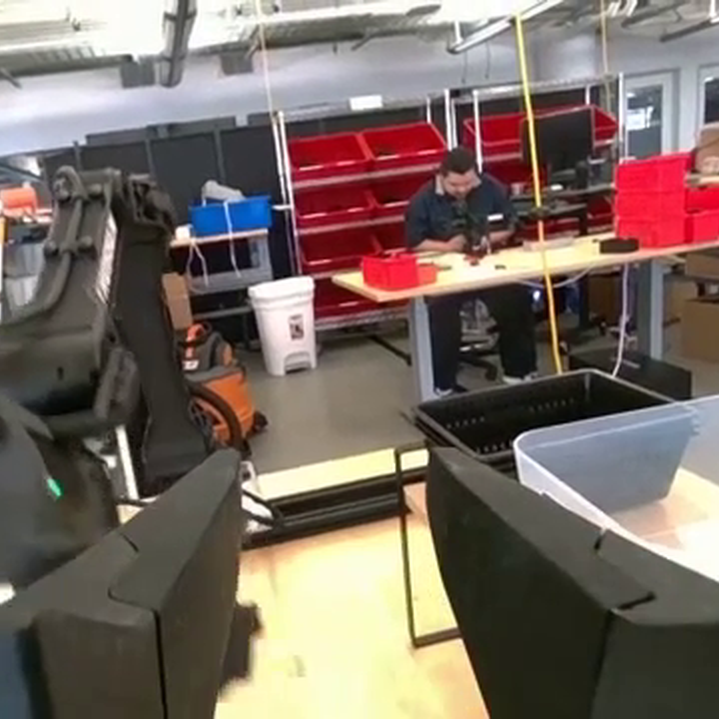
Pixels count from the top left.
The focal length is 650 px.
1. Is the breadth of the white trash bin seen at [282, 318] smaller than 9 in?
No
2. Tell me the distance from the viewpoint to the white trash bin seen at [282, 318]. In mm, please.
3897 mm
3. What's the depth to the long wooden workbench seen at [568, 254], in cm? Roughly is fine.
268 cm
